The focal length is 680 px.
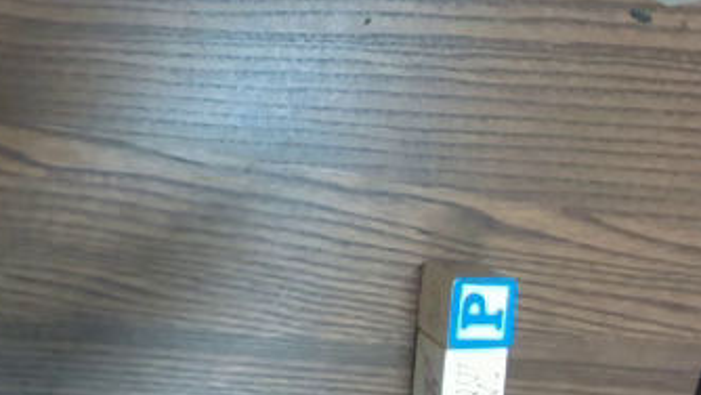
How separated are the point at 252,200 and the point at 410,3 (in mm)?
109

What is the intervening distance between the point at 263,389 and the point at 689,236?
0.23m

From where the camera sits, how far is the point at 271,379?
11.53 inches

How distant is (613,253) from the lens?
0.34 meters

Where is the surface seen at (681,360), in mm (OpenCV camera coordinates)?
(171, 84, 364)

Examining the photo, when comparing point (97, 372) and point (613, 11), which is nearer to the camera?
point (97, 372)

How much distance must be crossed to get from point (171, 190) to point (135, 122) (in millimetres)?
30

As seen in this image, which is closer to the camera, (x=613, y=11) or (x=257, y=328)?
(x=257, y=328)

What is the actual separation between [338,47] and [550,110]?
0.354 ft

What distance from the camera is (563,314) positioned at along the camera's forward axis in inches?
13.27

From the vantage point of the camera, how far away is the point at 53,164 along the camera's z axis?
255mm

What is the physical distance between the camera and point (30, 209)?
0.833ft

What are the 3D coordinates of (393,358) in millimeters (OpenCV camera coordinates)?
(19, 71, 310)

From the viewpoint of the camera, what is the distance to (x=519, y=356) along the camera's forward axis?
332 millimetres

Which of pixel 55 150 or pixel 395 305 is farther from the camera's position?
pixel 395 305

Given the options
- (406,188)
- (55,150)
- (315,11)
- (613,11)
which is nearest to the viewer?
(55,150)

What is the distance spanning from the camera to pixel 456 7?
30.1 centimetres

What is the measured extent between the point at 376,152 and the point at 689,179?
17.2 cm

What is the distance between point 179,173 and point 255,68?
5.2cm

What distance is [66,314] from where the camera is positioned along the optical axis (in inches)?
10.33

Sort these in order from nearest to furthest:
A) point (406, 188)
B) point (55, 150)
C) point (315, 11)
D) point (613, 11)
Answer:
point (55, 150), point (315, 11), point (406, 188), point (613, 11)

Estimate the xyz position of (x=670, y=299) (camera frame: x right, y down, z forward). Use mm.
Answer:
(163, 51, 358)

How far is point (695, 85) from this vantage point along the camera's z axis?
348mm
